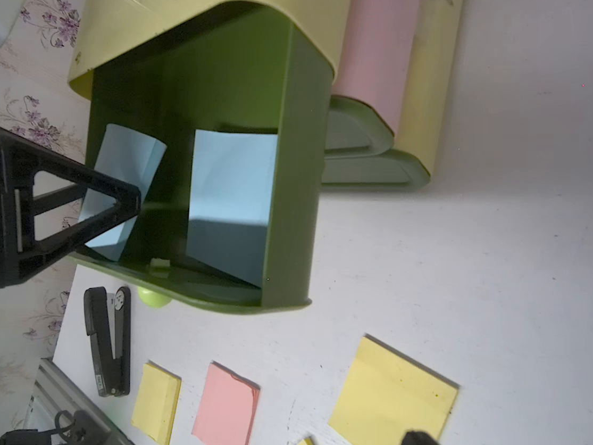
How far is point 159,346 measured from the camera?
453mm

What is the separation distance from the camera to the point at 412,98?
26.4 centimetres

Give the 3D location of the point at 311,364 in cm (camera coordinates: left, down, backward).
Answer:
(-1.2, 12.2, -32.7)

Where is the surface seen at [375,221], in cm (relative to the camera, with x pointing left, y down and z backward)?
(-6.7, 0.0, -32.8)

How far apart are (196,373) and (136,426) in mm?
127

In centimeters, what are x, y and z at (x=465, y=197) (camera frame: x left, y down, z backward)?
(-12.5, -1.6, -29.3)

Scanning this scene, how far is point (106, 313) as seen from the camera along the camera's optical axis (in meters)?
0.488

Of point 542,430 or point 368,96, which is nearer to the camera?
point 368,96

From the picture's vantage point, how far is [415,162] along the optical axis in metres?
0.269

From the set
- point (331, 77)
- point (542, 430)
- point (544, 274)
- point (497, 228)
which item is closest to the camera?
point (331, 77)

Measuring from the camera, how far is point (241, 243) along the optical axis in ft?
0.653

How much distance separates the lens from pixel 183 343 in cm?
42.8

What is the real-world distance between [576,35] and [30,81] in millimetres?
787

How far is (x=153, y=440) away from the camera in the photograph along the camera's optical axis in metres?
0.412

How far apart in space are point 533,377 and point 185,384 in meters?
0.340

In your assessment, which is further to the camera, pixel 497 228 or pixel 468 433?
pixel 497 228

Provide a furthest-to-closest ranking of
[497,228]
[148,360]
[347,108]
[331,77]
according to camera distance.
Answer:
[148,360] > [497,228] > [347,108] > [331,77]

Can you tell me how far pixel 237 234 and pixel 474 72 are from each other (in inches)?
9.33

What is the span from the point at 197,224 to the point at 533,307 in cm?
22.3

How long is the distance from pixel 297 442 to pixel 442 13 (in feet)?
1.127

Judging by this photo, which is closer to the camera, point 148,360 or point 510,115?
point 510,115

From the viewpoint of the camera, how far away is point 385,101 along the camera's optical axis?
8.58 inches

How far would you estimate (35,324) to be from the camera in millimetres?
648
